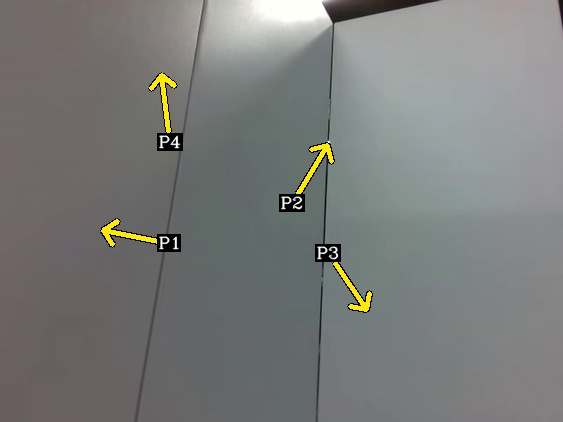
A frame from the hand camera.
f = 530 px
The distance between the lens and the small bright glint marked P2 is 96.6 cm.
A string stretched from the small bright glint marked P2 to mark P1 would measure 59.6 cm.
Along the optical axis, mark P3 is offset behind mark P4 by 31.7 cm.
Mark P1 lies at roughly 43.4 cm from the camera.
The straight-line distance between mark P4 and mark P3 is 49.6 cm.
